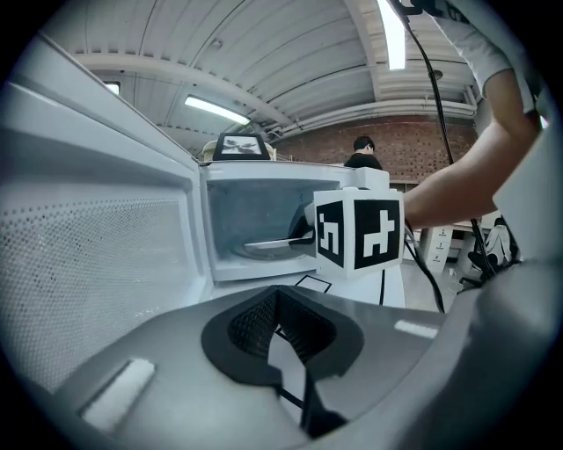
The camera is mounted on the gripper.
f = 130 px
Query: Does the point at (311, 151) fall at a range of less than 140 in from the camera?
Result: Yes
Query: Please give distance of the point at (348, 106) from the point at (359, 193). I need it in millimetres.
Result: 3158 mm
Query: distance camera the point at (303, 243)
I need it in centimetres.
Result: 23.7 cm
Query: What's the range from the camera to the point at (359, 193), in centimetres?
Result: 11.9 cm
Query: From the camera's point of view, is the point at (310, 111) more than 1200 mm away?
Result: Yes
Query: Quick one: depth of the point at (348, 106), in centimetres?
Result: 192.9 cm
